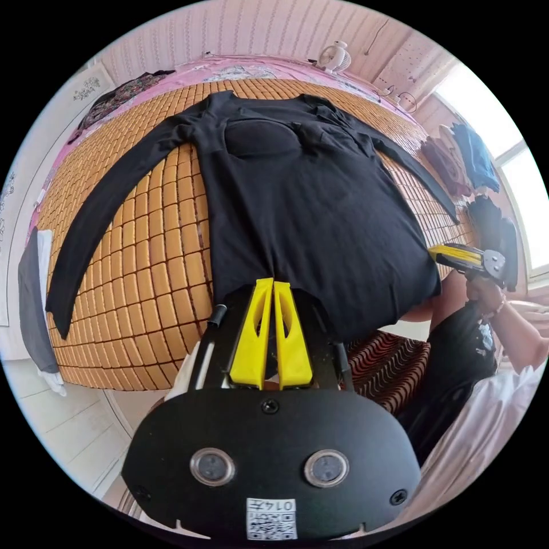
The camera is separated from the surface at (201,246) by 7.2 inches.
The estimated distance from the surface at (182,191) to the surface at (167,303) is 6.2 inches.
The distance between the lens and the surface at (167,303) is 6.6 inches.
The surface at (162,302) sits 6.5 inches from the camera.
